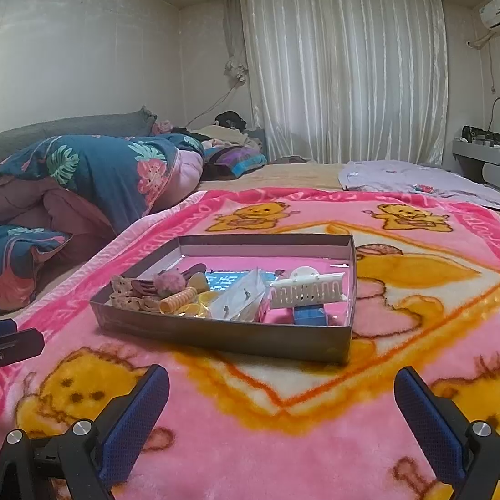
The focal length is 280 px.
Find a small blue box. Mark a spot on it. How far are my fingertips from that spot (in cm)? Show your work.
Where the fingertips would meet: at (283, 368), depth ≈ 12.9 cm
Small blue box: at (309, 315), depth ≈ 25.0 cm
Ahead = object depth − fingertip depth = 25.0 − 12.9 = 12.1 cm
Right of the fingertips ≈ 2.5 cm
Down from the fingertips ≈ -1.5 cm
Distance = √(ahead² + right² + down²) = √(12.1² + 2.5² + (-1.5)²) = 12.4 cm
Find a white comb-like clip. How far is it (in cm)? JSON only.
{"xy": [309, 291], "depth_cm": 25.6}
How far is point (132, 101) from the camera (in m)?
1.66
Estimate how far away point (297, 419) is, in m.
0.18
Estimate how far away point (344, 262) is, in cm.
39.8
